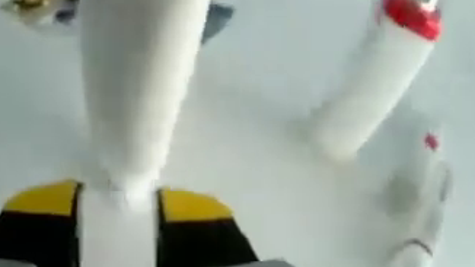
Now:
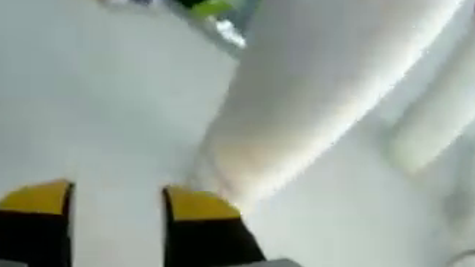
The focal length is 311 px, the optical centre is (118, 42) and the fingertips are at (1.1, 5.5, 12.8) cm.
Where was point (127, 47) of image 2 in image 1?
[57, 64]
